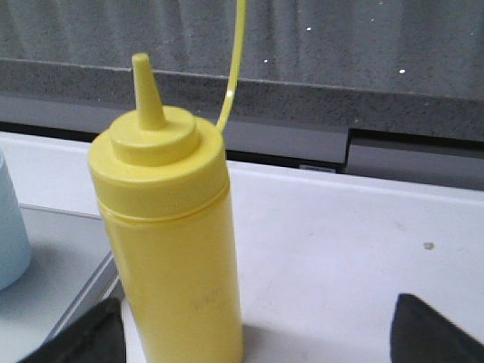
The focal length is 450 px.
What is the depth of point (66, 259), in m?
0.328
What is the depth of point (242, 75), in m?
0.434
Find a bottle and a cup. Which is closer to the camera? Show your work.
Bottle: at (157, 163), depth: about 18.6 cm
Cup: at (0, 250), depth: about 28.3 cm
Depths: 18.6 < 28.3
Answer: bottle
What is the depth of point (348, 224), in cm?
40.5
